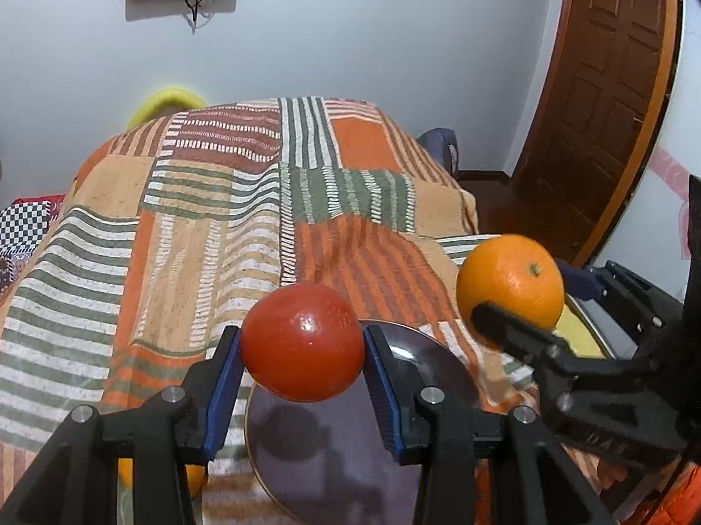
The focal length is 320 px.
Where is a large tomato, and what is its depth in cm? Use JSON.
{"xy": [302, 345], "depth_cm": 9.3}
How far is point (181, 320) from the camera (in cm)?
29.0
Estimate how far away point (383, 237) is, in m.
0.419
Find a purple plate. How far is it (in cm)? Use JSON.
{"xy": [322, 459], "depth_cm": 20.0}
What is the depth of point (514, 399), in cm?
24.0
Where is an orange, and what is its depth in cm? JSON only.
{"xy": [510, 270], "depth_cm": 13.4}
